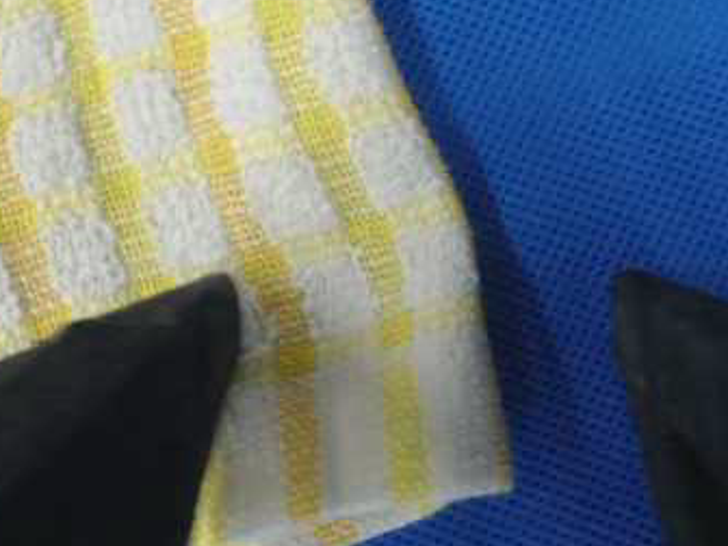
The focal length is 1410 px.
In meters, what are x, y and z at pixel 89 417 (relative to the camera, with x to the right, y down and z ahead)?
(-0.021, 0.011, 0.108)

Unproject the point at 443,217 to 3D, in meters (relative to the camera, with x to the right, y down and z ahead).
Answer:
(0.009, -0.006, 0.164)

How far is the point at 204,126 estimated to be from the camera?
6.69 inches

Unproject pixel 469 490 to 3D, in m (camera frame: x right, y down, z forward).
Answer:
(0.012, 0.025, 0.159)

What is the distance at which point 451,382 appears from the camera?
0.160 metres

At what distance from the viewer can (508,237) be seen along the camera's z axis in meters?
0.166

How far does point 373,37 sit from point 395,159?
15mm

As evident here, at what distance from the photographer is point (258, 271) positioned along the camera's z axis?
166 mm

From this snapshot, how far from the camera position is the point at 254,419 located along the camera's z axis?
16.5 cm

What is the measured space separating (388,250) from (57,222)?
0.133 feet

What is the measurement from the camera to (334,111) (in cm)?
16.6

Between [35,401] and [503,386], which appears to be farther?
[503,386]

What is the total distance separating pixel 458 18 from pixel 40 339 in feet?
0.207

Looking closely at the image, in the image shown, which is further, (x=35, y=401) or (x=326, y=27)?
(x=326, y=27)

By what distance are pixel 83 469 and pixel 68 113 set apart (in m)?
0.075

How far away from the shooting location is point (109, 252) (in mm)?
171

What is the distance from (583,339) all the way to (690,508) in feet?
0.120

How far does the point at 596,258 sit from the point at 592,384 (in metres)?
0.015

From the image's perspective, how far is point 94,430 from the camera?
4.32 inches

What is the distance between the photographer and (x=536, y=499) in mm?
163

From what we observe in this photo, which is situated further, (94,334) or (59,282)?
(59,282)
